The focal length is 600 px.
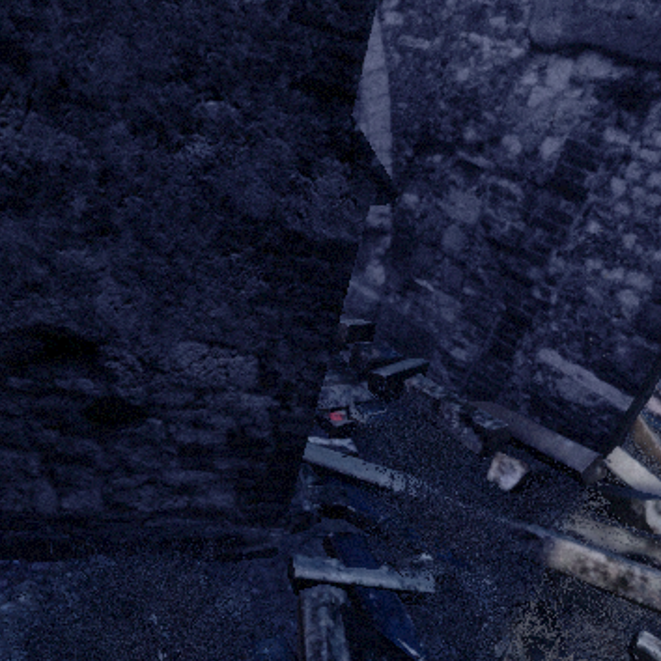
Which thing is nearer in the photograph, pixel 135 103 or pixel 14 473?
pixel 135 103

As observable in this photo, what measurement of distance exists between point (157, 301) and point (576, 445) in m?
2.97

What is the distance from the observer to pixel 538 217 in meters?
4.21

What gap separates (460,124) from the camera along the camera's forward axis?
449 centimetres

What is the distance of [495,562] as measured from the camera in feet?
11.2

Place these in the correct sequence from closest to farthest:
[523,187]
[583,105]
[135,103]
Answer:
[135,103], [583,105], [523,187]

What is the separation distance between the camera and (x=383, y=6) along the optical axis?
472cm

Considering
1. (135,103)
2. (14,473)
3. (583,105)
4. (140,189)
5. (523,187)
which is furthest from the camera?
(523,187)

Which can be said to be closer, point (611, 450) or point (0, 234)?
point (0, 234)

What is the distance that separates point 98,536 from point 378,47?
4.06 m

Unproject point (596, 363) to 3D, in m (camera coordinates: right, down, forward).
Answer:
(1.85, 0.23, 4.07)

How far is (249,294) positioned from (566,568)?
8.10ft

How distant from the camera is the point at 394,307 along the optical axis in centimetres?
523

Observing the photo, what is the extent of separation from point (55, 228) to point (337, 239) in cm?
105

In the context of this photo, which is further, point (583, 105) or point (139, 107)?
point (583, 105)

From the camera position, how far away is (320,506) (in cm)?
358

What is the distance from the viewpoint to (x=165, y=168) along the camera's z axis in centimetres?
217

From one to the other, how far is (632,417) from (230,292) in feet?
10.5

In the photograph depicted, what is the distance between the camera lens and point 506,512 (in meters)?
3.90

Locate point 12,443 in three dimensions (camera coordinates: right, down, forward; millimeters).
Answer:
(-1368, 489, 2622)

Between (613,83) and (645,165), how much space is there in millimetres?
559

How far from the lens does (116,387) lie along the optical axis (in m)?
2.57

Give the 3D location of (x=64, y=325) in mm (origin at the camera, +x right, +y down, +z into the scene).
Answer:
(-1040, -17, 2385)
